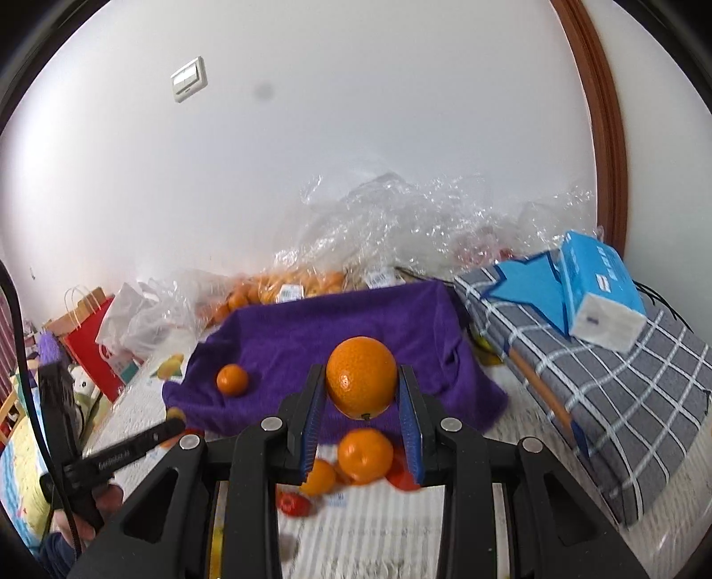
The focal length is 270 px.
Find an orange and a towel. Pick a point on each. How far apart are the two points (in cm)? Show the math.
Orange: at (362, 373), depth ≈ 10.6 cm
Towel: at (278, 340), depth ≈ 38.2 cm
Offset across the image ≈ 12.3 cm
Depth offset = 38.2 − 10.6 = 27.6 cm
Distance = √(offset across the image² + depth offset²) = √(12.3² + 27.6²) = 30.2 cm
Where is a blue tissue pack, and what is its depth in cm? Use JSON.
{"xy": [589, 266], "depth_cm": 21.6}
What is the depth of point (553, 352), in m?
0.191
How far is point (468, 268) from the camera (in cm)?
37.4
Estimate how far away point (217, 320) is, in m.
0.447
